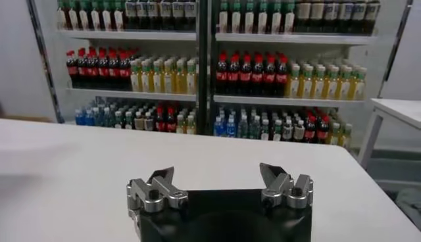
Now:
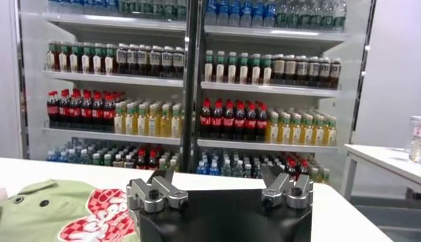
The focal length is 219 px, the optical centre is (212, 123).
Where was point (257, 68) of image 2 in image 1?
[278, 14]
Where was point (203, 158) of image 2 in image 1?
[220, 114]
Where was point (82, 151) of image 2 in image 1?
[105, 109]
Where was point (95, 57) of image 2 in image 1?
[104, 12]
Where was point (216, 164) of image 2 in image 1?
[233, 120]
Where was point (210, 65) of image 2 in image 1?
[225, 13]
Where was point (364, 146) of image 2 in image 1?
[394, 101]
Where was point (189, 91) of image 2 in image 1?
[203, 44]
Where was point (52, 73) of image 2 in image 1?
[66, 32]
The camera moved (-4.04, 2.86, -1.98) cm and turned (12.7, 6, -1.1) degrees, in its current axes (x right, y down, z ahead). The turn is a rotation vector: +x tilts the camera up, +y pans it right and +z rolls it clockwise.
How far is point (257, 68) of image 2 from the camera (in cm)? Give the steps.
Same point in image 1: (278, 14)
Lens distortion: small
With the camera's turn undone = (278, 14) rotated by (-12.7, -6, 1.1) degrees = (251, 72)
Parallax in x = 251 − 257 = -6 px, too small to triangulate
Depth by eye ≈ 136.8 cm
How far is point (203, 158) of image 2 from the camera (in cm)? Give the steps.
Same point in image 1: (220, 114)
Lens distortion: small
With the camera's turn undone = (220, 114) rotated by (-12.7, -6, 1.1) degrees = (197, 163)
Parallax in x = 197 − 203 = -6 px, too small to triangulate
Depth by eye ≈ 148.2 cm
